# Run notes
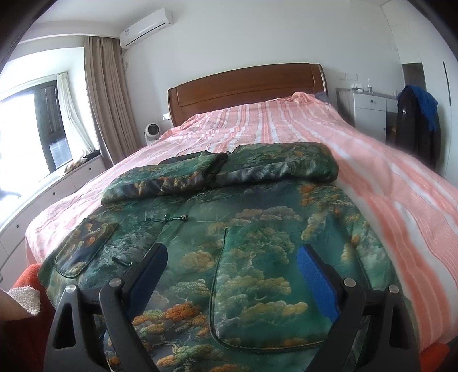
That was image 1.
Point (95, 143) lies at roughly 1.97m from the camera.
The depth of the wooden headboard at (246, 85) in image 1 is 1.66m.
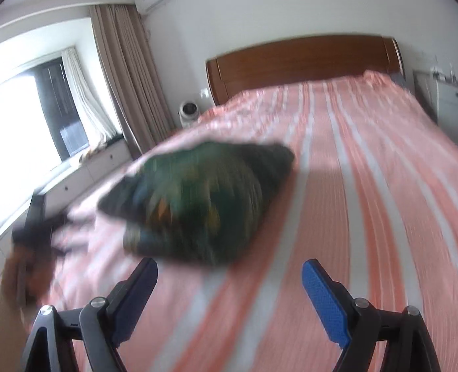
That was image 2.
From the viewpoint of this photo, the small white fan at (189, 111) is 2.22m away.
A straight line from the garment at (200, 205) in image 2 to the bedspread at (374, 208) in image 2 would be 0.33m long.
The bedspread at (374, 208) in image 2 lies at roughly 0.31m from the camera.
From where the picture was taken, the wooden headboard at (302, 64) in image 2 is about 1.46m away.
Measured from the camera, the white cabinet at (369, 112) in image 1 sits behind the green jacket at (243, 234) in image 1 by 0.96m.
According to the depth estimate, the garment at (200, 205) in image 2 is 0.29m from the camera.
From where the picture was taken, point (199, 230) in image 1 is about 0.21m away.
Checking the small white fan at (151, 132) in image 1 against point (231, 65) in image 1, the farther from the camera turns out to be the small white fan at (151, 132) in image 1.
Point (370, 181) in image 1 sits 0.27m from the camera.
